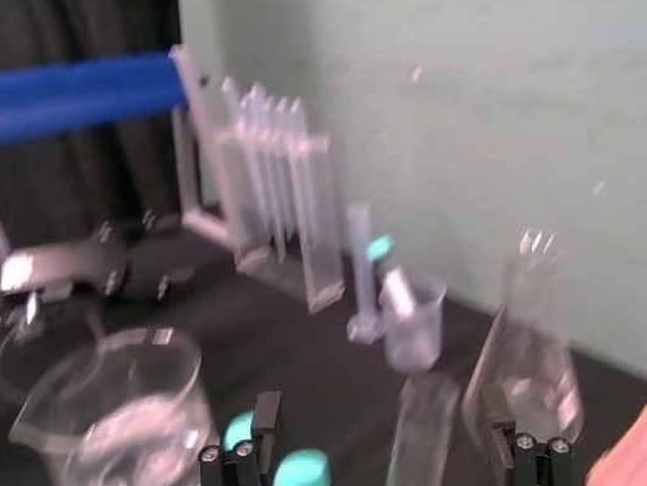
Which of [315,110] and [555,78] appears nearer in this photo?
[555,78]

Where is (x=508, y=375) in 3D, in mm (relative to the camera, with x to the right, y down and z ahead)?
(133, 95, 348)

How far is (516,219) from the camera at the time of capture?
77.1cm

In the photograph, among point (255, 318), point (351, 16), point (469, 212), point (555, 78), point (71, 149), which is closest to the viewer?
point (255, 318)

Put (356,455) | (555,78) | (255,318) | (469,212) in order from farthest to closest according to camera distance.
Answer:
1. (469,212)
2. (555,78)
3. (255,318)
4. (356,455)

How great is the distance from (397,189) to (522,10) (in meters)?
0.415

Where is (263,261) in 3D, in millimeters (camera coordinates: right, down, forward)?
(-72, 22, 607)

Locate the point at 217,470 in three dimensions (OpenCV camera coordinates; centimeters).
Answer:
(-3.1, 6.6, 14.7)

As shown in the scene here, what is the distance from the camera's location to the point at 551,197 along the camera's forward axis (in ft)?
2.312

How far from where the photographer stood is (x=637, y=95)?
1.843 ft

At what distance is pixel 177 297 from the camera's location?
0.554 meters

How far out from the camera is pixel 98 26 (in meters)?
0.938

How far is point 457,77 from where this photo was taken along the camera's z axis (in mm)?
768

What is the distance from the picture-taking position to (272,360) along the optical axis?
0.440m

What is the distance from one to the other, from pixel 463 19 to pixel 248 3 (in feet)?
2.182

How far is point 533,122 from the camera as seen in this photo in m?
0.685

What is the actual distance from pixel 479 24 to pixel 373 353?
1.742ft

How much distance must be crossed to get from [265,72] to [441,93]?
576 millimetres

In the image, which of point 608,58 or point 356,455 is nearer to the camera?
point 356,455

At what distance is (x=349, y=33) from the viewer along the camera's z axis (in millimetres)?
939

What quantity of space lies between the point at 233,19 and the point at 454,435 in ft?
4.004

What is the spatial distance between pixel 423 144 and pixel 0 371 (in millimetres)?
696

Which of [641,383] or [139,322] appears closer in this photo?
[641,383]
